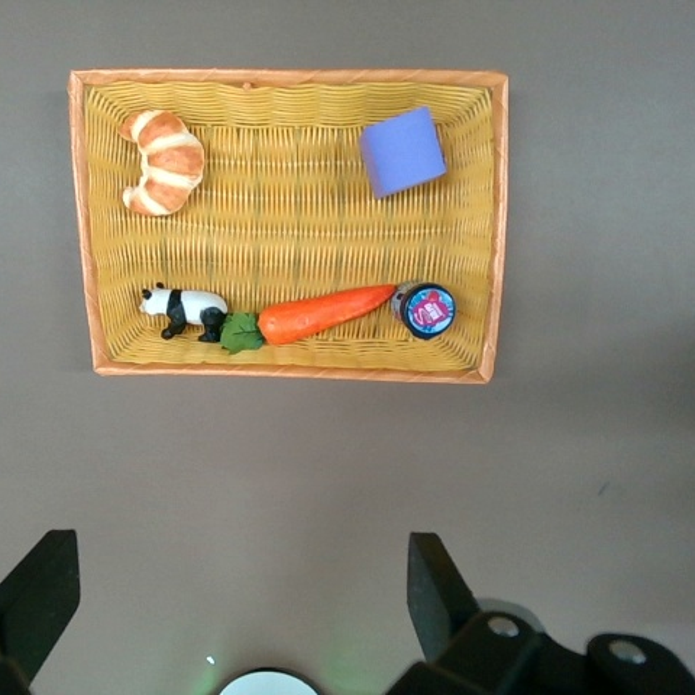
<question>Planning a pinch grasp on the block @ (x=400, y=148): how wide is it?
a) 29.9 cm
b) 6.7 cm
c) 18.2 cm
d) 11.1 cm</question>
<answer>b)</answer>
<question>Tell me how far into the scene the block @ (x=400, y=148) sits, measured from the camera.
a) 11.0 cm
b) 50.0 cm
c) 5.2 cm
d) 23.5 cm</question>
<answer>b)</answer>
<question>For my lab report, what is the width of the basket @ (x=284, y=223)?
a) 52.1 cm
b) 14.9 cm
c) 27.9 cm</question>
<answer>c)</answer>
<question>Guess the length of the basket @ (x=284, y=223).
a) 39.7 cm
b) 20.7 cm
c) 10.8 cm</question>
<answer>a)</answer>
